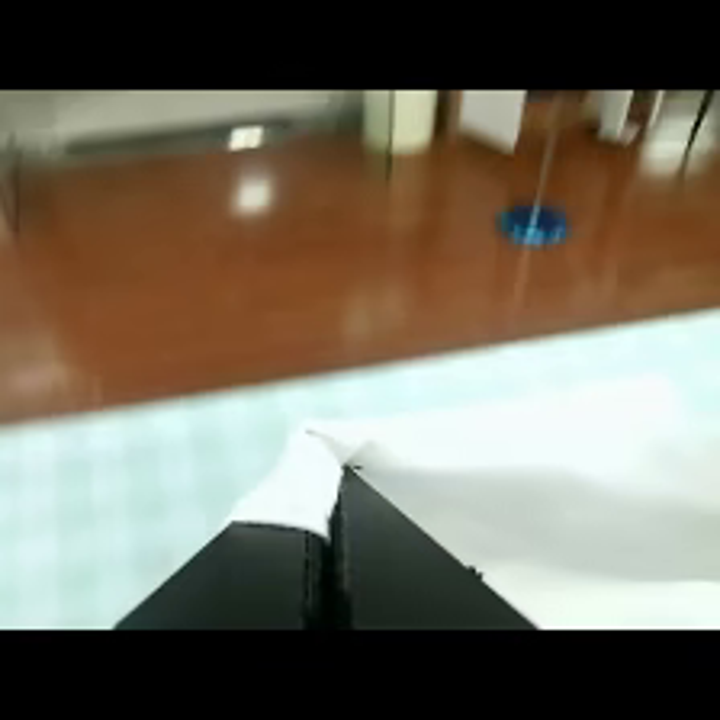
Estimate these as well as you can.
Which of the point at (493, 374) and the point at (136, 490) is at the front, depth-wise?
the point at (136, 490)
What depth would a depth sensor at the camera report for the point at (107, 467)?
902 millimetres
Depth-wise, the point at (348, 384) or the point at (117, 583): which comes first?
the point at (117, 583)
What's the camera depth reading for the point at (126, 467)?
902 millimetres
For this image, determine the depth of the point at (226, 425).
951 millimetres
I'd like to know the distance between the point at (126, 467) and the point at (107, 467).
22 millimetres
